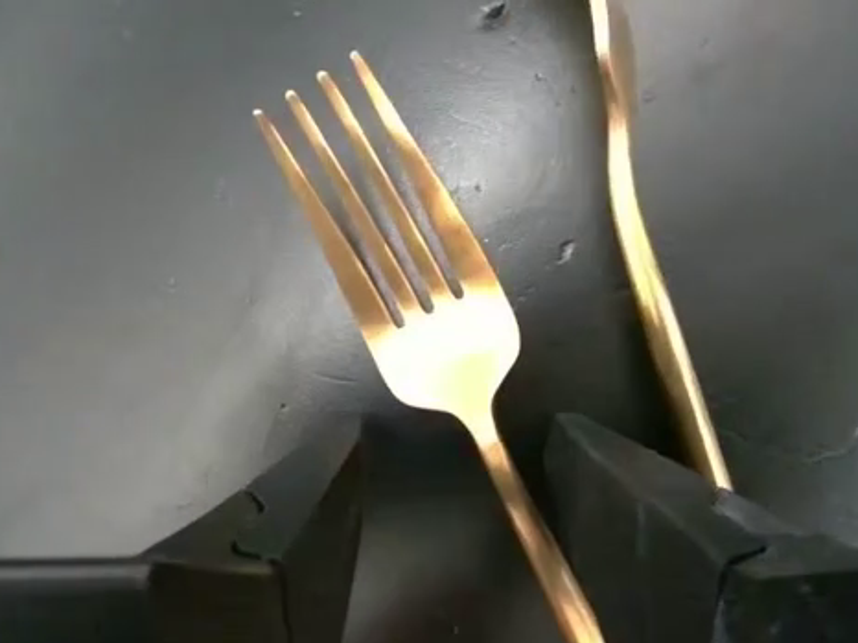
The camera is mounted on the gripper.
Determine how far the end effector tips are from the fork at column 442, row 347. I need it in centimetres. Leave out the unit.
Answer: 1.9
